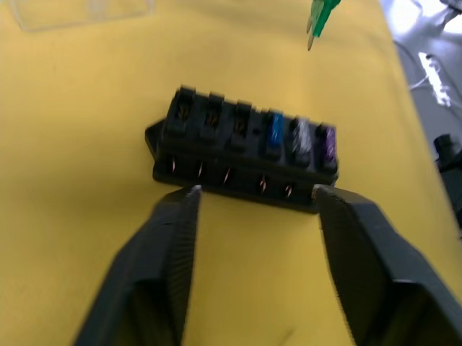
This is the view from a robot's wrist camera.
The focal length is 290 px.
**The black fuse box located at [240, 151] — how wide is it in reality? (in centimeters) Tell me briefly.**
The physical width of the black fuse box located at [240, 151] comes out to 5 centimeters.

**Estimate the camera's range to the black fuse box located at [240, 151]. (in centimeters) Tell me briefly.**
The range from the camera to the black fuse box located at [240, 151] is 14 centimeters.

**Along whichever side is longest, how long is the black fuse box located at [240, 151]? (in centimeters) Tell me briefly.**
The longest side of the black fuse box located at [240, 151] is approximately 10 centimeters.

